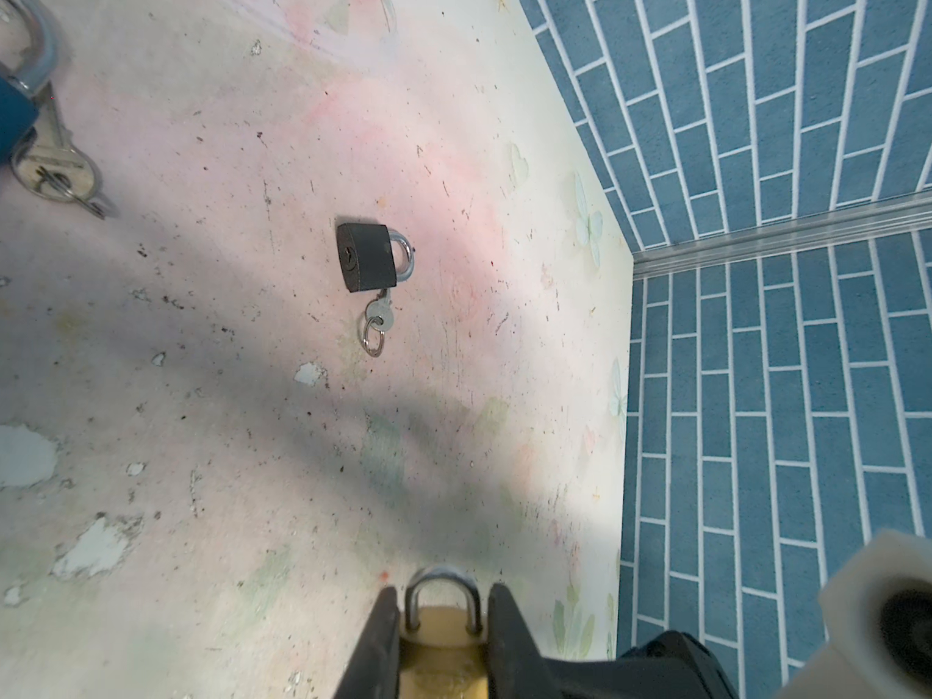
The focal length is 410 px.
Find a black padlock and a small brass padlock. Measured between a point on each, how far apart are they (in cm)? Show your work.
Black padlock: pixel (365, 240), depth ≈ 21.0 cm
Small brass padlock: pixel (441, 634), depth ≈ 7.7 cm
Difference in the image plane ≈ 11.4 cm
Depth difference = 21.0 - 7.7 = 13.3 cm
Distance = sqrt(difference in the image plane^2 + depth difference^2) = sqrt(11.4^2 + 13.3^2) = 17.5 cm
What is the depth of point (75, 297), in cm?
13.0
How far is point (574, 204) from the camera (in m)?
0.485
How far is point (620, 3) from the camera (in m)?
0.411
